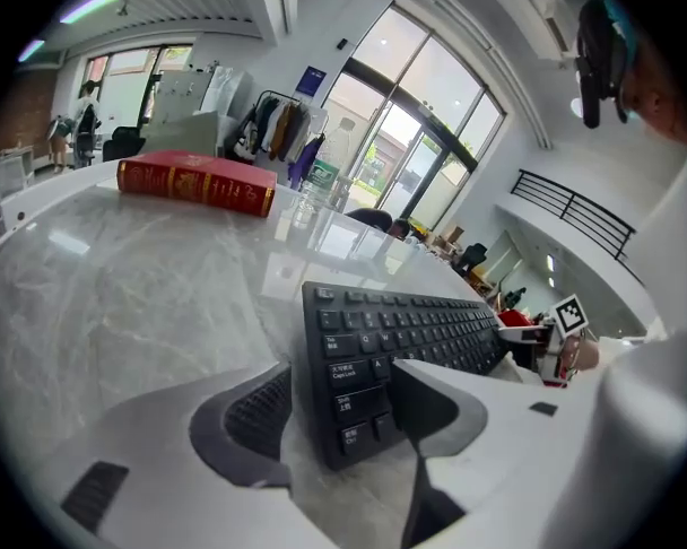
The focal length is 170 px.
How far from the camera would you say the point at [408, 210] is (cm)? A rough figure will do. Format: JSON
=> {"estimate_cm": 353}
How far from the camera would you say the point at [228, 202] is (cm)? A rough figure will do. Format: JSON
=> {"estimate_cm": 22}
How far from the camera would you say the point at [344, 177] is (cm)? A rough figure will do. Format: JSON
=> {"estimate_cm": 274}
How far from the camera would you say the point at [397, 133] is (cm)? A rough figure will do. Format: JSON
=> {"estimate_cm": 265}
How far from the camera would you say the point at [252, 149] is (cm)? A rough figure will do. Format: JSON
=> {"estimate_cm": 185}
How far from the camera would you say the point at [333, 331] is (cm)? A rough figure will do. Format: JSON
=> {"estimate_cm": 10}
